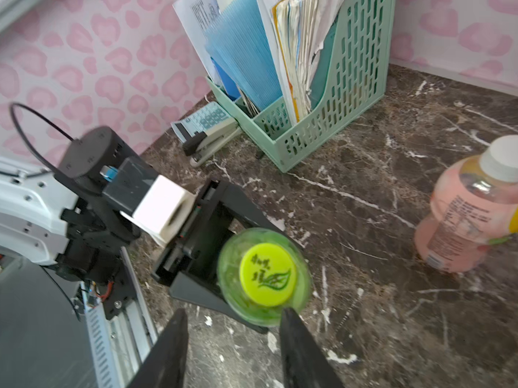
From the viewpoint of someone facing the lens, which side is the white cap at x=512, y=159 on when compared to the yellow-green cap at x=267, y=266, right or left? left
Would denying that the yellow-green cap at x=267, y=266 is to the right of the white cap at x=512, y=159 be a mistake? no
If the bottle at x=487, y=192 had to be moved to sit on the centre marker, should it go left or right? left
